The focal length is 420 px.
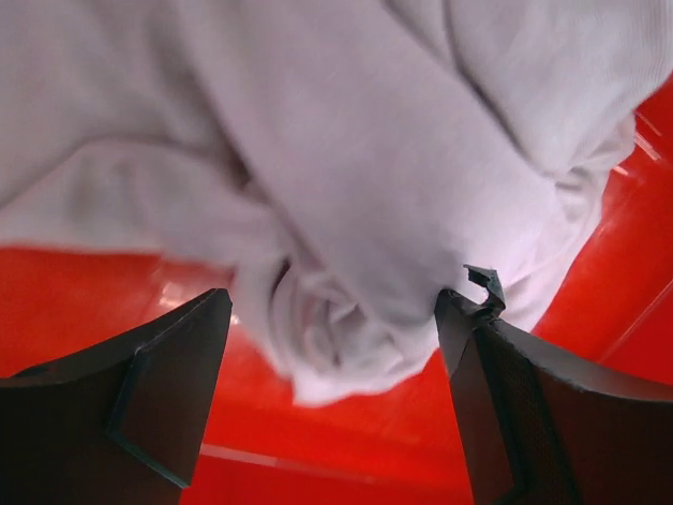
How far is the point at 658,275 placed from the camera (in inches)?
9.96

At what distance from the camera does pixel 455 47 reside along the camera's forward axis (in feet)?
0.450

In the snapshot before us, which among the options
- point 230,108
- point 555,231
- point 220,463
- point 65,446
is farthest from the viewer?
point 220,463

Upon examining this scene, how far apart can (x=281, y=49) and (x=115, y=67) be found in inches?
2.26

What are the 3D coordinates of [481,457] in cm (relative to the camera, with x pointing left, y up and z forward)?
(-3.8, -5.3, 10.8)

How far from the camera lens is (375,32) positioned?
0.134m

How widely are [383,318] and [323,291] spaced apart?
2.6 centimetres

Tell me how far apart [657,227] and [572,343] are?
3.27 inches

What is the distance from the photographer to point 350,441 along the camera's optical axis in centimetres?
25.1

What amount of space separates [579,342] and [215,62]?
258mm

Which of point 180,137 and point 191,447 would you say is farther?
point 180,137

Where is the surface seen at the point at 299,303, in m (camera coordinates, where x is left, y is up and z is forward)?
(0.015, -0.021, 0.170)

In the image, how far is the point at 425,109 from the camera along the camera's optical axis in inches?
5.46

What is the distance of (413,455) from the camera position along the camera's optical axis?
0.270 meters

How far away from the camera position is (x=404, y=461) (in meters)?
0.270

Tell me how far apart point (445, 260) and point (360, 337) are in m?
0.045

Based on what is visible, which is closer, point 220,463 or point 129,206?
point 129,206

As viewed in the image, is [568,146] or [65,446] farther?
[568,146]

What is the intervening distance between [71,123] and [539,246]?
0.189 m

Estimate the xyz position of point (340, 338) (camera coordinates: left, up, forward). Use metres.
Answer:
(-0.001, -0.034, 0.168)

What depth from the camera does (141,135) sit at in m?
0.153

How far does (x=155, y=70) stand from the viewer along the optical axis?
144mm

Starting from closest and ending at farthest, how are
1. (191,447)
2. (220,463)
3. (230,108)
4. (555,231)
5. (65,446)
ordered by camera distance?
1. (65,446)
2. (191,447)
3. (230,108)
4. (555,231)
5. (220,463)
